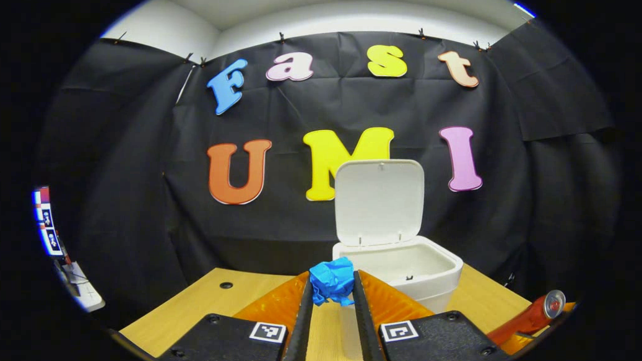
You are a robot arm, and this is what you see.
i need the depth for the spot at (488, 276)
20 inches.

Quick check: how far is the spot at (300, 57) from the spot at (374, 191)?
32 inches.

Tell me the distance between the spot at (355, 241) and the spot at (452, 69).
39 inches.

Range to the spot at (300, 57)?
30 inches.

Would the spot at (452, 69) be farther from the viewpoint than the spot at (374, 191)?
Yes.

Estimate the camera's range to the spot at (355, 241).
14 inches.

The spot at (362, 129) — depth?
28 inches.

